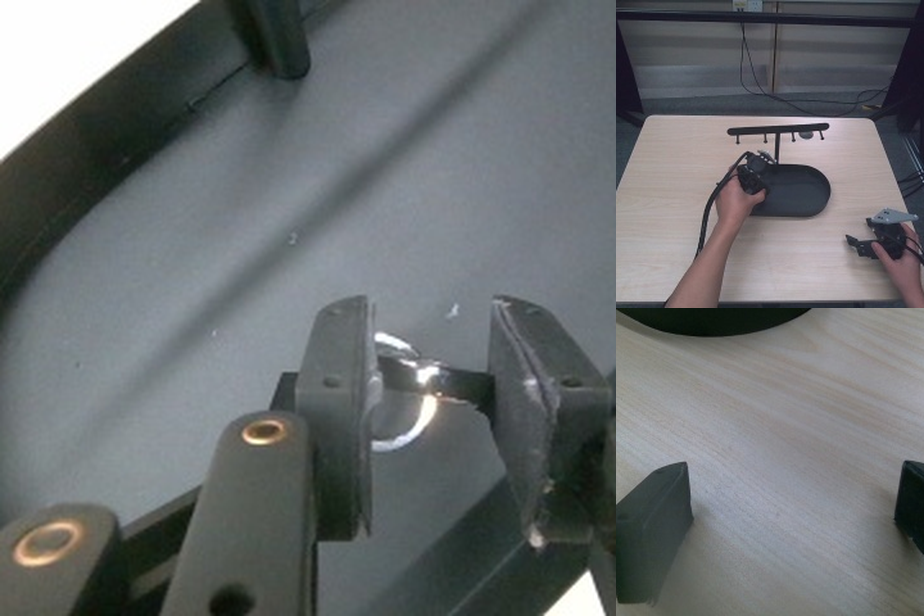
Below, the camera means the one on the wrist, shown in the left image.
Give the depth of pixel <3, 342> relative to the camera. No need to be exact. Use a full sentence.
The estimated depth of pixel <3, 342> from the camera is 16 centimetres.
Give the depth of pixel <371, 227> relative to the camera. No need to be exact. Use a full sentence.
The estimated depth of pixel <371, 227> from the camera is 16 centimetres.
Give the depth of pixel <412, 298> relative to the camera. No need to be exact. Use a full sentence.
The estimated depth of pixel <412, 298> from the camera is 15 centimetres.
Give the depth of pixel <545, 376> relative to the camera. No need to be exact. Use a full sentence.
The estimated depth of pixel <545, 376> from the camera is 8 centimetres.
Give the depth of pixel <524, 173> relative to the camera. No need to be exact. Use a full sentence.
The estimated depth of pixel <524, 173> from the camera is 15 centimetres.
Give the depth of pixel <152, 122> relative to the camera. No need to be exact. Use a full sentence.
The estimated depth of pixel <152, 122> from the camera is 16 centimetres.
